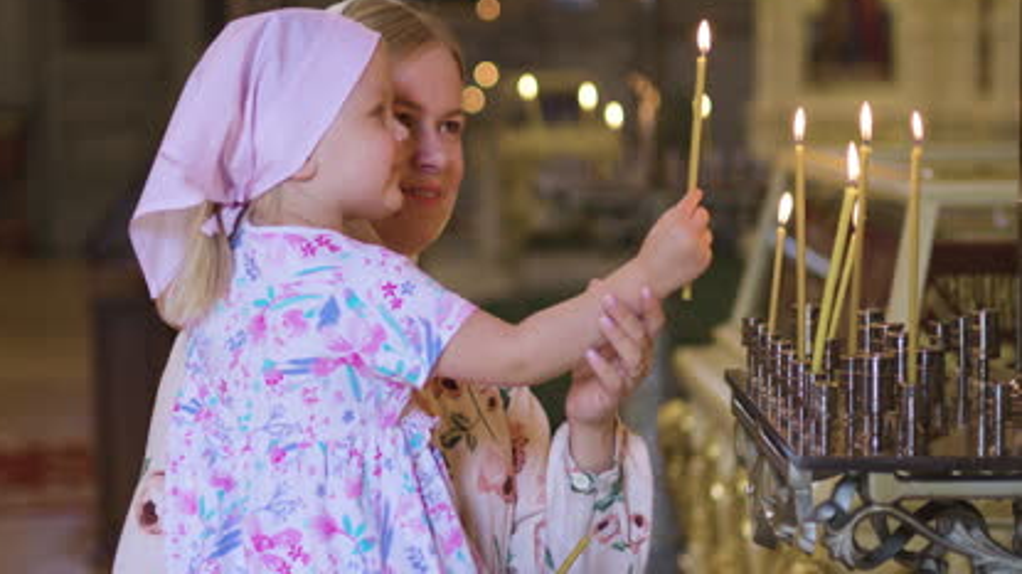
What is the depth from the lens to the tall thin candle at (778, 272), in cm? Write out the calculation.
Opposite edges: (787, 191), (768, 334)
True size across the line of sight ≈ 17.7 cm
Apparent size = √((787 - 768)² + (334 - 191)²) = 144 px
Focal length ≈ 2250 px
Distance from the camera = focal length × true size / apparent size = 2250 × 17.7 / 144 = 276.6 cm
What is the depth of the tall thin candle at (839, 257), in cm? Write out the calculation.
Opposite edges: (856, 145), (815, 374)
True size across the line of sight ≈ 25.6 cm
Apparent size = √((856 - 815)² + (374 - 145)²) = 233 px
Distance from the camera = focal length × true size / apparent size = 2250 × 25.6 / 233 = 247.2 cm
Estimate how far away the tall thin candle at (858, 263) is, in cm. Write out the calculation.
Opposite edges: (866, 100), (855, 351)
True size across the line of sight ≈ 28.8 cm
Apparent size = √((866 - 855)² + (351 - 100)²) = 251 px
Distance from the camera = focal length × true size / apparent size = 2250 × 28.8 / 251 = 258.2 cm
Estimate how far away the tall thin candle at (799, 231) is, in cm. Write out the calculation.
Opposite edges: (798, 107), (801, 356)
True size across the line of sight ≈ 28.7 cm
Apparent size = √((801 - 798)² + (356 - 107)²) = 249 px
Distance from the camera = focal length × true size / apparent size = 2250 × 28.7 / 249 = 259.3 cm
